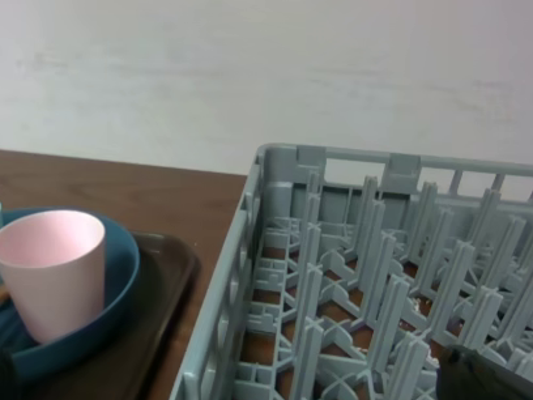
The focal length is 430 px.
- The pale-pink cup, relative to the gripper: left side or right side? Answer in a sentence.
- Measured against the claw, the pale-pink cup lies left.
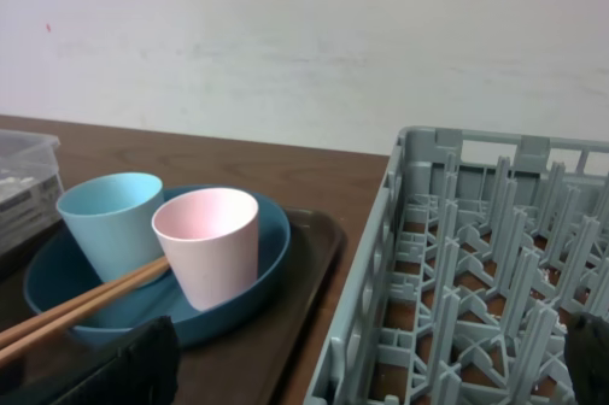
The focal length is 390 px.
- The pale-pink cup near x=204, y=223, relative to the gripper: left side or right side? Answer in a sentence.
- Measured against the claw, the pale-pink cup near x=204, y=223 lies left.
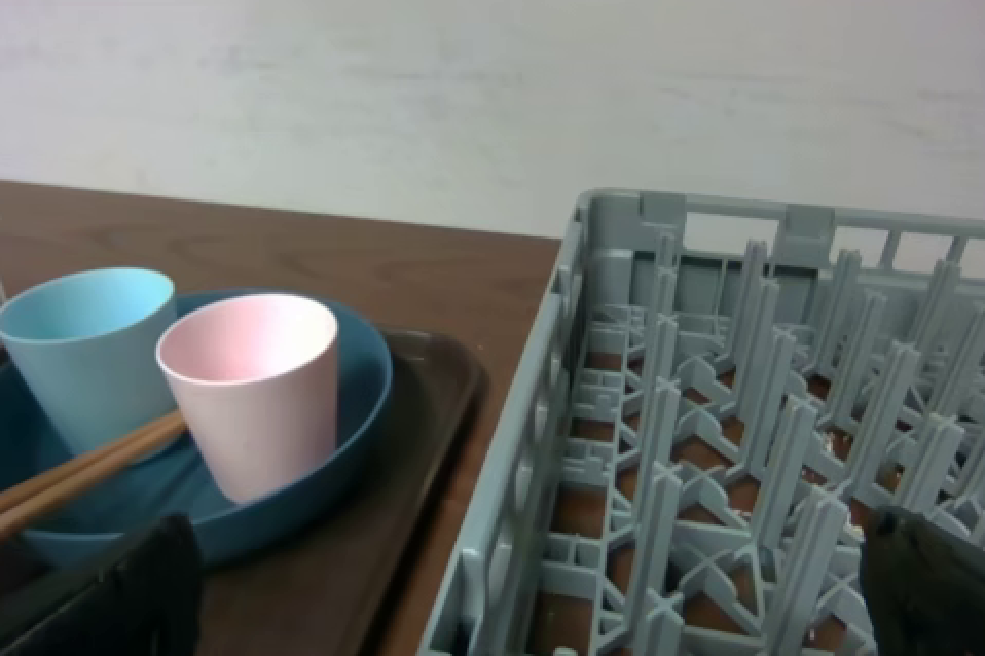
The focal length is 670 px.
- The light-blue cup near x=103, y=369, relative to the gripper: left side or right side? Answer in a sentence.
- Measured against the claw, the light-blue cup near x=103, y=369 lies left.
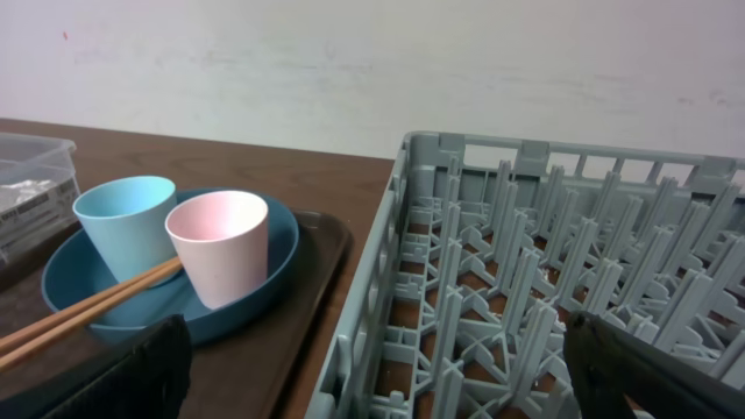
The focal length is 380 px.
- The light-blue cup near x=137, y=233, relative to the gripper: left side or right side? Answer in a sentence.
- Measured against the claw, the light-blue cup near x=137, y=233 lies left.
